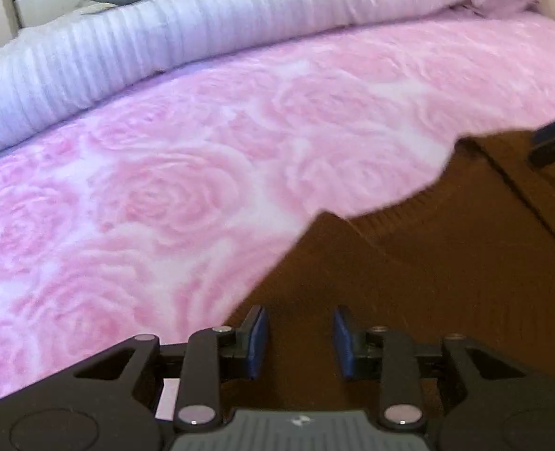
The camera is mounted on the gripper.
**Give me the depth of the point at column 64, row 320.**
18.8 cm

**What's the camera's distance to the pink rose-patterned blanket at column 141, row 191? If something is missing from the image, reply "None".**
26.9 cm

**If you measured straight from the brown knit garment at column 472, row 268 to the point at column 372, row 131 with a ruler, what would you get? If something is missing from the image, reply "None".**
16.4 cm

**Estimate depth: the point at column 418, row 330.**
15.1 cm

